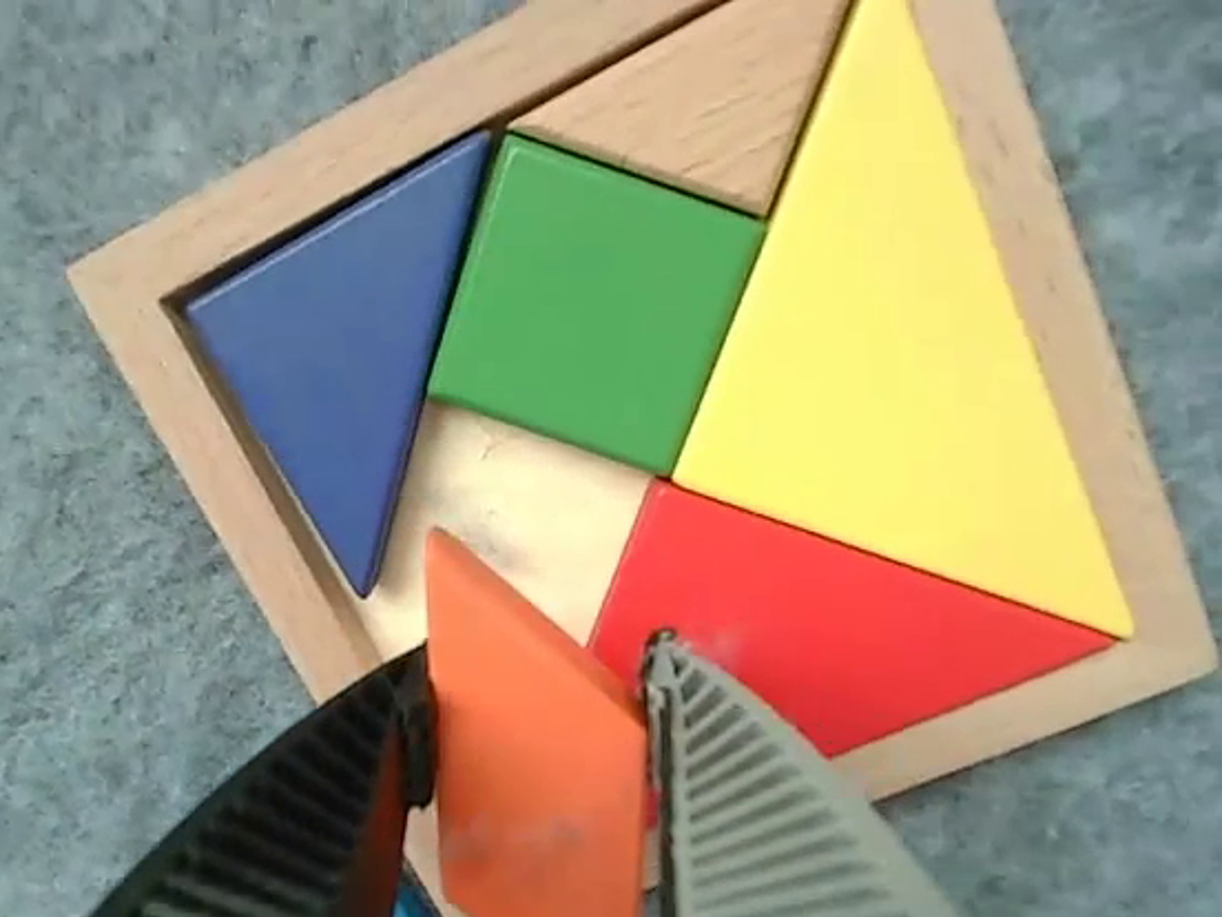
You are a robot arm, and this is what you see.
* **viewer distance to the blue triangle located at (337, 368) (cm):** 13.8
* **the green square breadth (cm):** 3.5
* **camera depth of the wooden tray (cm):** 13.3
